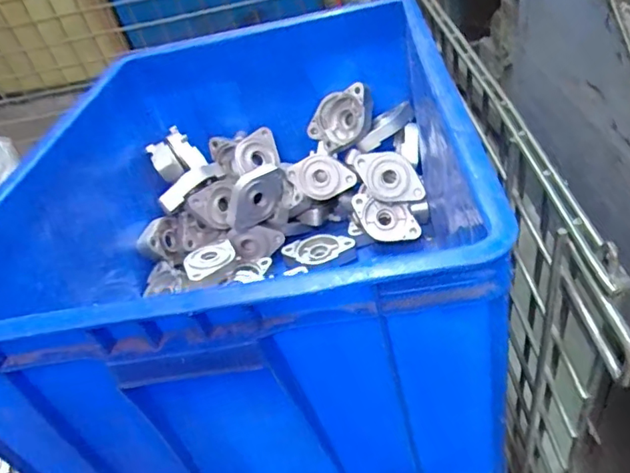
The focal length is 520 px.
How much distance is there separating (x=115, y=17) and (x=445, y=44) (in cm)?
88.4

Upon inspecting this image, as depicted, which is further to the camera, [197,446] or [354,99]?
[354,99]

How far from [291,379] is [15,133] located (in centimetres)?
117.2

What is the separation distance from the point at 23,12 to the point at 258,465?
1.018 m

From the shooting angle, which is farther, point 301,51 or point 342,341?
point 301,51

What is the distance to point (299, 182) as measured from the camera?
0.782 m

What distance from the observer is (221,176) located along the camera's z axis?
74.3 centimetres

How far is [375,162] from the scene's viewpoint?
0.710 metres

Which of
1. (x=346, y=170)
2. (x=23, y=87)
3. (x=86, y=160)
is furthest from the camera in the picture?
(x=23, y=87)

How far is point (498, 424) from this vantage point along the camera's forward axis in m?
0.395

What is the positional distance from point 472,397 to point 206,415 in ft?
0.640

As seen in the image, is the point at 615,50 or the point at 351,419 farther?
the point at 351,419

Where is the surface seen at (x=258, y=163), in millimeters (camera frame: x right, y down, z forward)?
(-82, -107, 767)

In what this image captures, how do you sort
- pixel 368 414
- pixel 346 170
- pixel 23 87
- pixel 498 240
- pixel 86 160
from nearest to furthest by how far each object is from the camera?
pixel 498 240 → pixel 368 414 → pixel 86 160 → pixel 346 170 → pixel 23 87

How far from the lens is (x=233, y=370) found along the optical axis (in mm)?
329

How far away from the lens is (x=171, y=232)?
726mm

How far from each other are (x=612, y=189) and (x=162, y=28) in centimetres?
109.2

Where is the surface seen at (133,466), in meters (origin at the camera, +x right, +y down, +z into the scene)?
(-0.148, 0.188, 0.436)

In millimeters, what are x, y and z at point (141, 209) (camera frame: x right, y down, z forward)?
(-230, -36, 706)

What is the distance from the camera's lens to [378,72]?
31.01 inches

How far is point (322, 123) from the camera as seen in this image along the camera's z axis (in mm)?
765

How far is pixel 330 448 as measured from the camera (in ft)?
1.399

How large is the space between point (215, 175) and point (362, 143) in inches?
8.35
